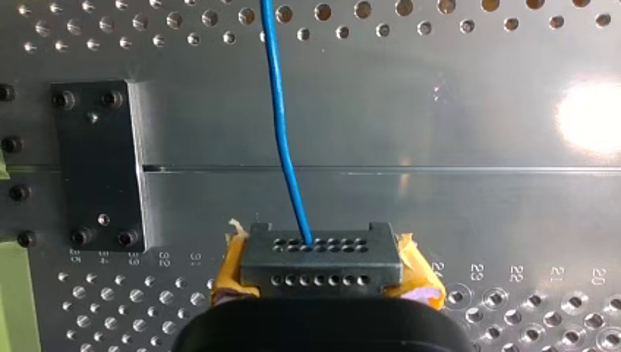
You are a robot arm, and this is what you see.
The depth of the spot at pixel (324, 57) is 22.8 cm.
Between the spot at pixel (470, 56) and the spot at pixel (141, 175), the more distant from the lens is the spot at pixel (141, 175).
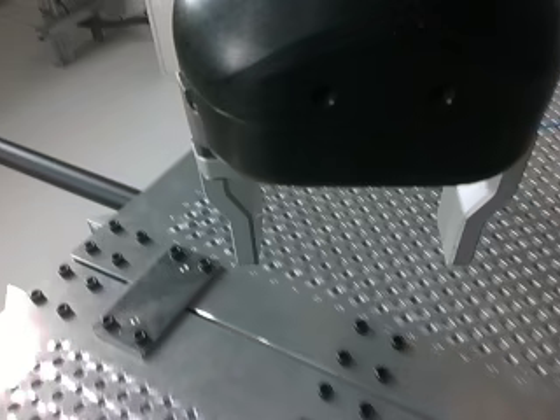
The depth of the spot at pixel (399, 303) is 41.5 cm.
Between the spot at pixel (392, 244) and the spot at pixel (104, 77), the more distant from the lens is the spot at pixel (104, 77).
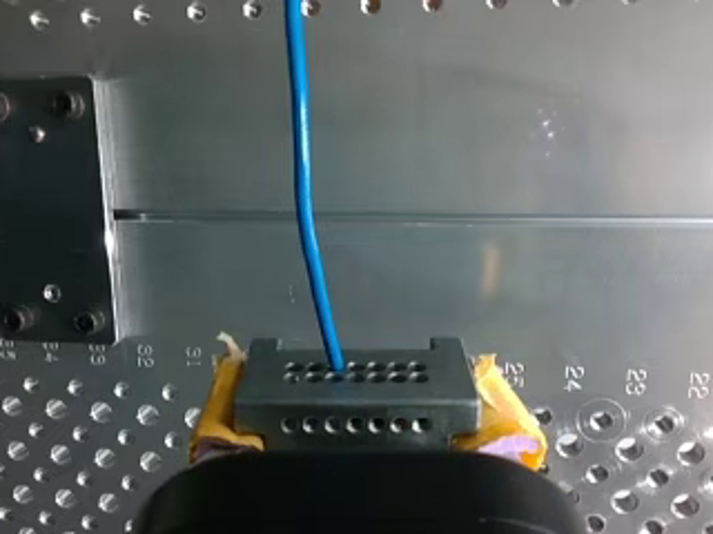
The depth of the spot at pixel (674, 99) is 21.3 cm.
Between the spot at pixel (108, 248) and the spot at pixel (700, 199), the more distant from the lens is the spot at pixel (108, 248).
